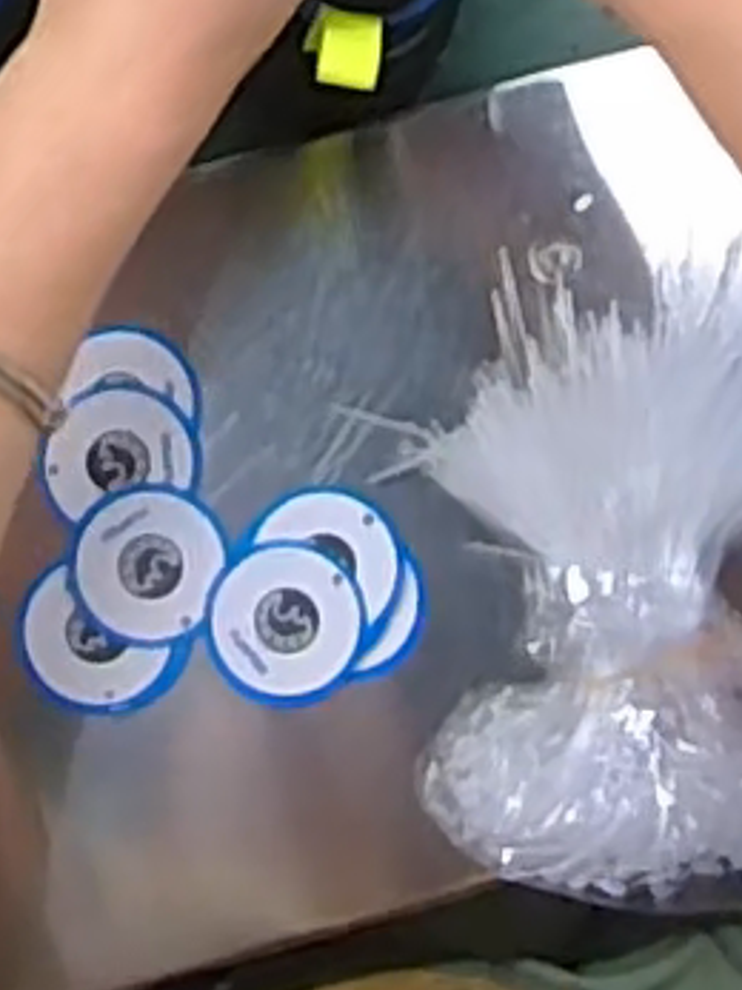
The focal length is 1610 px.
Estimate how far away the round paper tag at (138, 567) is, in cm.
48.9
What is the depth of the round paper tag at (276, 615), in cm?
48.9
